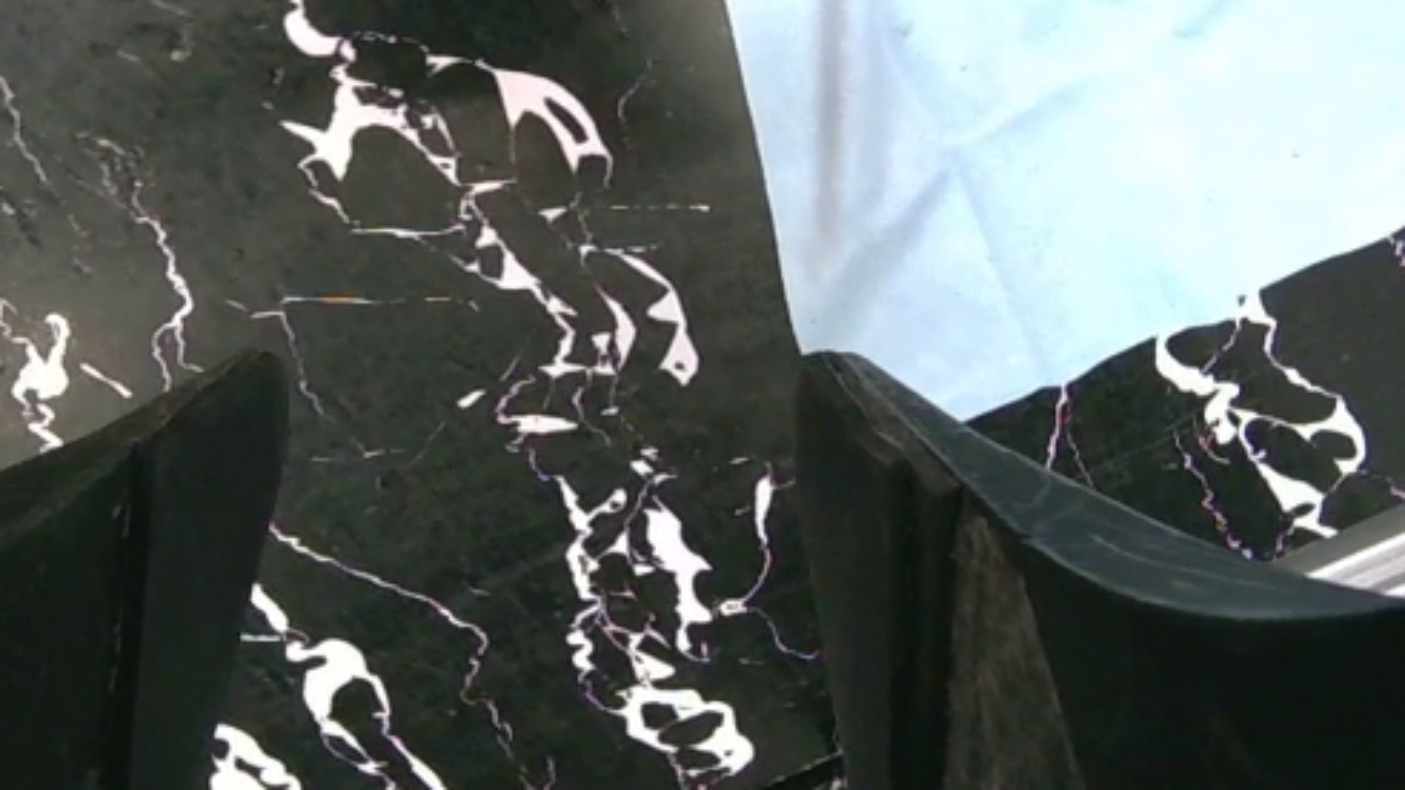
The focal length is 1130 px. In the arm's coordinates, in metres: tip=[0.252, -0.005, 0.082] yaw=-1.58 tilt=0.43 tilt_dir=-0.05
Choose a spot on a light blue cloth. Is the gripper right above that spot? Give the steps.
Light blue cloth: pixel (1085, 24)
Where the gripper would land: (539, 166)
Gap right in the picture ~ 0.101 m
Gap up in the picture ~ 0.028 m
Picture right, in the arm's axes = (cos(yaw), sin(yaw)) = (cos(-1.58), sin(-1.58)) = (-0.009, -1.000)
Picture up, in the arm's axes = (-sin(yaw), cos(yaw)) = (1.000, -0.009)
Move = gap right * picture right + gap up * picture up = 0.101 * (-0.009, -1.000) + 0.028 * (1.000, -0.009) = (0.027, -0.101) m
Goal = tip + move = (0.252, -0.005) + (0.027, -0.101) = (0.279, -0.106) m
Length of the move = sqrt(0.027**2 + (-0.101)**2) = 0.105 m
Lined up (within 0.02 m)? 0.105 >= 0.02, so no
